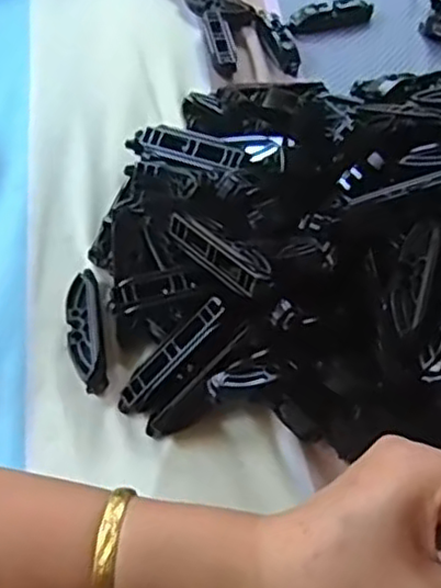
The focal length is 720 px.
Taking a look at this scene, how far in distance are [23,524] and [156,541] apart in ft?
0.17

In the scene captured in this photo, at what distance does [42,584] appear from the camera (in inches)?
11.10

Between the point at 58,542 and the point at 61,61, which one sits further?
the point at 61,61

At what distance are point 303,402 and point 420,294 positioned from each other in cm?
8.4

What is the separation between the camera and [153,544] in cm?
28.6

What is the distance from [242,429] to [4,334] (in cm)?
14.9

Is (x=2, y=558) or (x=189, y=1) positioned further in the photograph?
(x=189, y=1)

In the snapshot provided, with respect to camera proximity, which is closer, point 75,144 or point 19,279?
point 19,279

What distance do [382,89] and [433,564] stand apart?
0.31m

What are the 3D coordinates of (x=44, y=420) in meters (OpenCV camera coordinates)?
(-0.094, 0.068, 0.386)

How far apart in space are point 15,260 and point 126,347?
0.324 ft

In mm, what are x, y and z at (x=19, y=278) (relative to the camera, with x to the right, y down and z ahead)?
(-123, -10, 444)

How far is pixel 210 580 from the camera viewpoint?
276 mm

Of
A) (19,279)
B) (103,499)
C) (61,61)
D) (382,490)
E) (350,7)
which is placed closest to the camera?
(382,490)

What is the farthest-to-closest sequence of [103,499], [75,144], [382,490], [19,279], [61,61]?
[61,61] → [75,144] → [19,279] → [103,499] → [382,490]

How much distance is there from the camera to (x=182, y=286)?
1.264 feet

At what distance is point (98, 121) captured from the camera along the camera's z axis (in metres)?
0.54

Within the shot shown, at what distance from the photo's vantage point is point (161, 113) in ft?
1.79

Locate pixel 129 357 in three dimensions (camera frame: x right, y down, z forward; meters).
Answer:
(-0.052, 0.036, 0.414)

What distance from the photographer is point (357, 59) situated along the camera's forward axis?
608 mm

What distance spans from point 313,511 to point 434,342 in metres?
0.11

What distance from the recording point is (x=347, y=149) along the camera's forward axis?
40.4cm

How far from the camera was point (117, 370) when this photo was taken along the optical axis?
41.0cm
